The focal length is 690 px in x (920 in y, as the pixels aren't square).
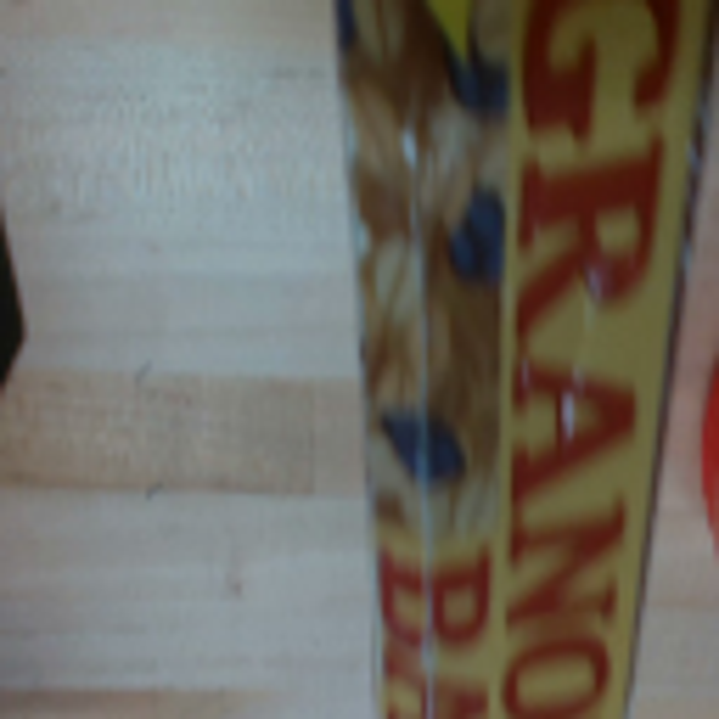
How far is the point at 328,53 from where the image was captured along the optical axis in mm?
181

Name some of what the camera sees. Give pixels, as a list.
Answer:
- package (519, 367)

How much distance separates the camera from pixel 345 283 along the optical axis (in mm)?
205

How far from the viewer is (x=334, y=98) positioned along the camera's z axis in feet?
0.608

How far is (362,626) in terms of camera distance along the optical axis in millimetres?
259

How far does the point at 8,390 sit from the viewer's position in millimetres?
219
